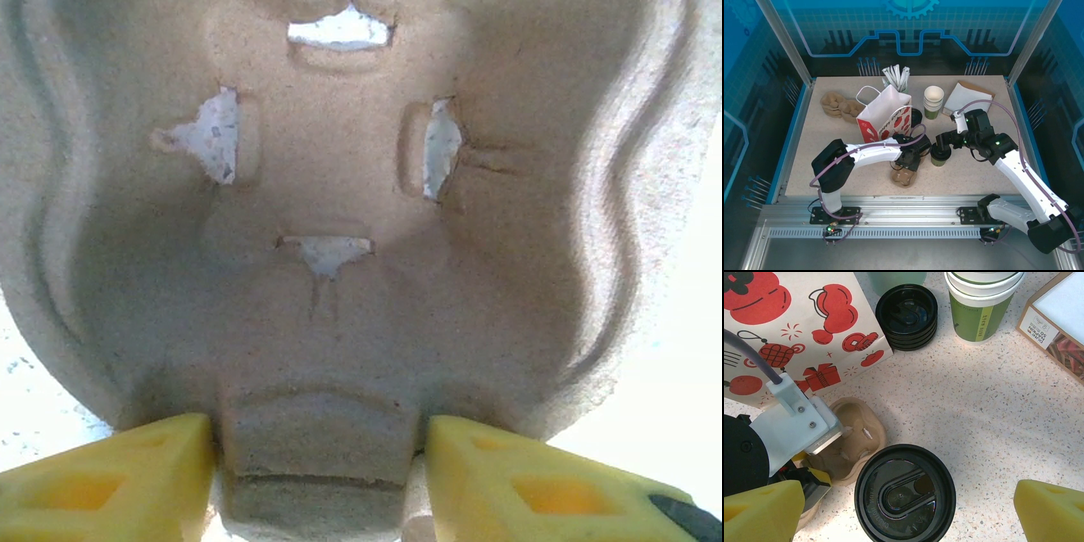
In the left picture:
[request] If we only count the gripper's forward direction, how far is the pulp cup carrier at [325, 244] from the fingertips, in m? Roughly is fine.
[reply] about 0.04 meters
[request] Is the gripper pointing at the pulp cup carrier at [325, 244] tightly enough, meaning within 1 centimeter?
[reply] no
